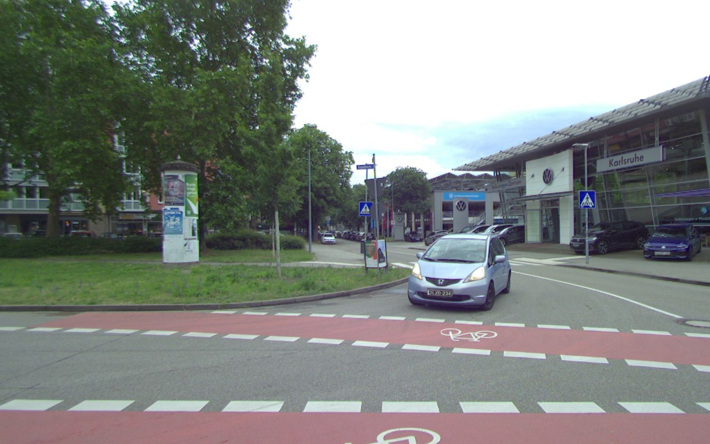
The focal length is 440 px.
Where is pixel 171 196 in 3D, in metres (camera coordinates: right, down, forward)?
(-7.27, -0.97, 17.83)

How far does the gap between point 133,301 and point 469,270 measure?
7144mm

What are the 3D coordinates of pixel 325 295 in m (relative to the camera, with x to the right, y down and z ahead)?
(-0.70, 1.71, 10.62)

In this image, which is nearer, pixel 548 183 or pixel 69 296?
pixel 69 296

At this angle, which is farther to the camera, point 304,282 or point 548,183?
point 548,183

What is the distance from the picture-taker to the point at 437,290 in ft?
28.2

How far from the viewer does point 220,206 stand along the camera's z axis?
25.8 metres

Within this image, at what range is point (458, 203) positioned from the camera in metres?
45.5

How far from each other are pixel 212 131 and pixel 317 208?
3622 cm

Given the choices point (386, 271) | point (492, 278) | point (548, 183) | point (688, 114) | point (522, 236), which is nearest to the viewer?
point (492, 278)

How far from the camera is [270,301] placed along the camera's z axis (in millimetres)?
9780

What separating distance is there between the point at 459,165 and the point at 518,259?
2149 centimetres

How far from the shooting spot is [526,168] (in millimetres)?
33422

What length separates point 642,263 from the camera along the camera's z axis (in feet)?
57.3

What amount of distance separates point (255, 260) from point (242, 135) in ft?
34.9

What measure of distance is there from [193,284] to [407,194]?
180 ft

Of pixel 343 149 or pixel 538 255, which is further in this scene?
pixel 343 149

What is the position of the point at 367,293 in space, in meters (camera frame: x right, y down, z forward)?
(0.35, 1.79, 11.38)

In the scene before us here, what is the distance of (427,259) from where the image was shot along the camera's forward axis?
369 inches

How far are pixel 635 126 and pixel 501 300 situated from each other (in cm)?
2095

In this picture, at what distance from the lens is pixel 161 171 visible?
17996 millimetres

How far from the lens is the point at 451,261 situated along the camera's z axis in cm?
893

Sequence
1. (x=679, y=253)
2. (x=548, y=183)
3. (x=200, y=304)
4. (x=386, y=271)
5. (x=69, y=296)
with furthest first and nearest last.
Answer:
(x=548, y=183) → (x=679, y=253) → (x=386, y=271) → (x=69, y=296) → (x=200, y=304)
